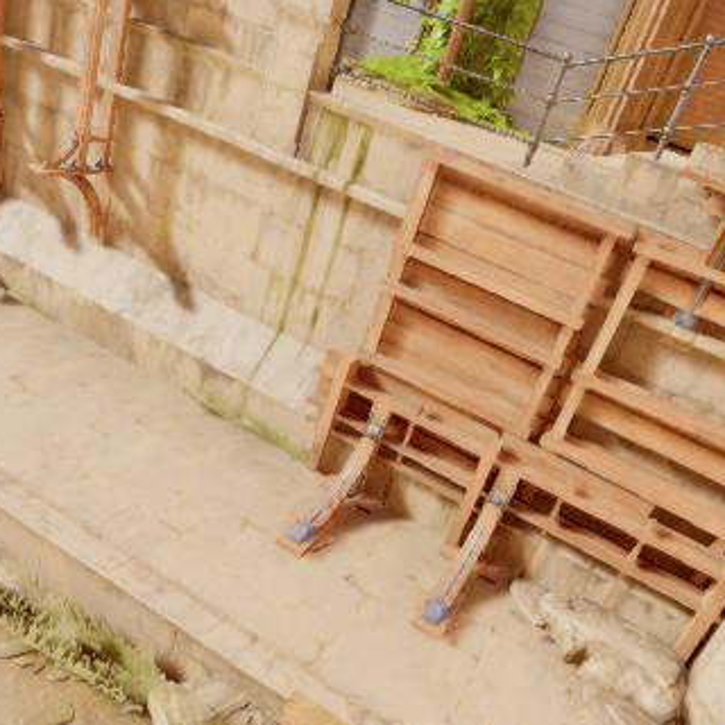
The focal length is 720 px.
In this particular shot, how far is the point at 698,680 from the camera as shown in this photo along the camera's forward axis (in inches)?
233

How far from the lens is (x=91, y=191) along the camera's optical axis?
852 centimetres

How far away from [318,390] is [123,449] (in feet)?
6.73

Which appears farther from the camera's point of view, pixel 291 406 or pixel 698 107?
pixel 698 107

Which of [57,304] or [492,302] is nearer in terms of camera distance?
[492,302]

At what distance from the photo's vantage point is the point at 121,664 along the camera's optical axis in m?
5.72

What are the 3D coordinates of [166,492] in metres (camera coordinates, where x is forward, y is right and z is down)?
(6.78, -1.82, 1.23)

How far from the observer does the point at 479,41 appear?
11.4 metres

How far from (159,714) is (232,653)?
0.68 meters

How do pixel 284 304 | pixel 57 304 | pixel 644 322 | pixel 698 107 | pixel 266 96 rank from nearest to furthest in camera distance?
pixel 644 322
pixel 266 96
pixel 284 304
pixel 57 304
pixel 698 107

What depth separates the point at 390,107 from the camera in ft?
30.5

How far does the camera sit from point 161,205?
8.43 metres

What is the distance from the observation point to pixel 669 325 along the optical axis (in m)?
6.18

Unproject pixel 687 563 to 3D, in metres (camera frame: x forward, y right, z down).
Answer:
(6.24, 2.88, 1.79)

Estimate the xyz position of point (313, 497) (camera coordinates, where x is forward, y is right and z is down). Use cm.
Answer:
(738, -49, 140)

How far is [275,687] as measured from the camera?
5159 millimetres

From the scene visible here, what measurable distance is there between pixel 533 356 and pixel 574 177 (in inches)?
63.4

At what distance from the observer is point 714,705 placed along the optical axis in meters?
5.72

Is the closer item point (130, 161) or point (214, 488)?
point (214, 488)

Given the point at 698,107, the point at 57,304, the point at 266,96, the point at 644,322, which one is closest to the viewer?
the point at 644,322

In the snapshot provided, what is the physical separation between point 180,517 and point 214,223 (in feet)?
11.0

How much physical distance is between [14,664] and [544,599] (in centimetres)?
458

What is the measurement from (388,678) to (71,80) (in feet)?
24.0
